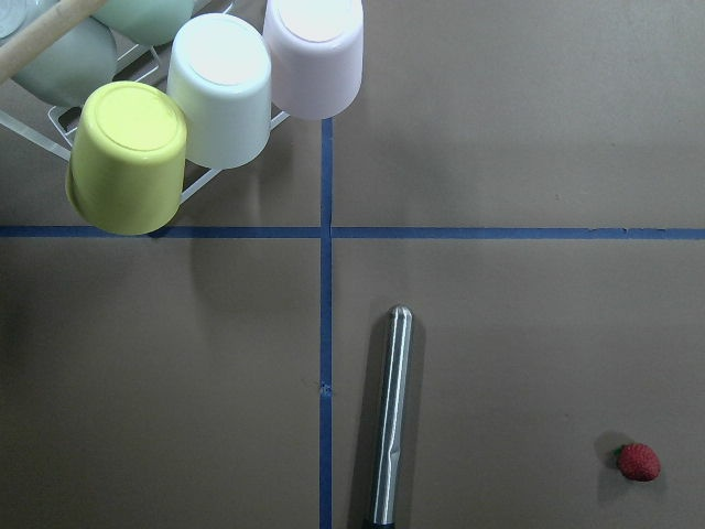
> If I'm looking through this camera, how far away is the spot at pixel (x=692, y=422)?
44.2 cm
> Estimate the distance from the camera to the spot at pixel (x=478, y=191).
45.3 cm
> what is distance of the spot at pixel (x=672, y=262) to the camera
45.3 cm
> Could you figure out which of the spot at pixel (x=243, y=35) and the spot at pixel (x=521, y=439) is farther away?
The spot at pixel (x=521, y=439)
